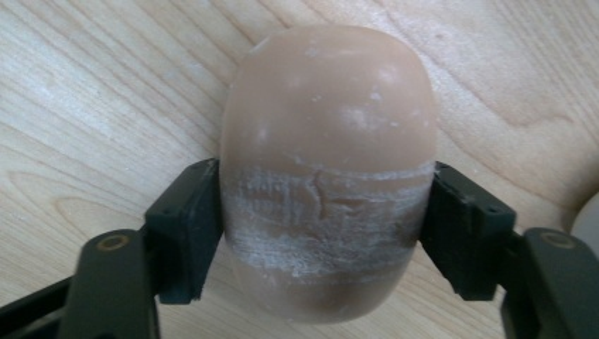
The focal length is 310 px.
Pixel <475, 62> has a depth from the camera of 8.7 cm.
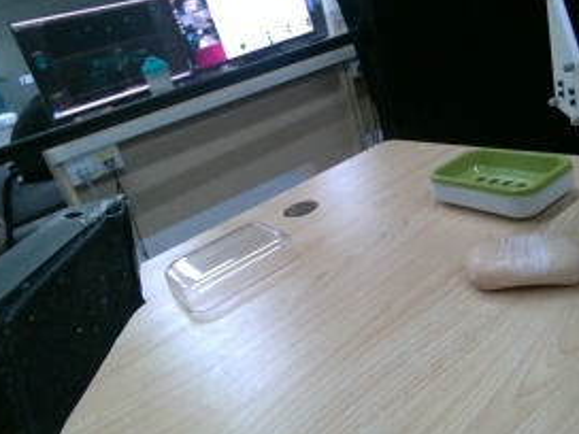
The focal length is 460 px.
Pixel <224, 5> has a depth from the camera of 182.7 cm.
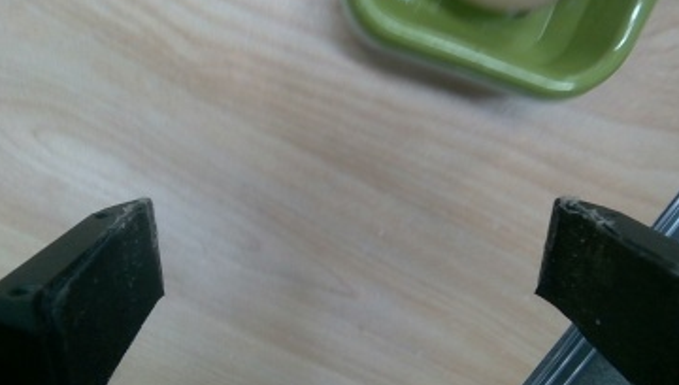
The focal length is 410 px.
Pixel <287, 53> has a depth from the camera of 15.7 cm.
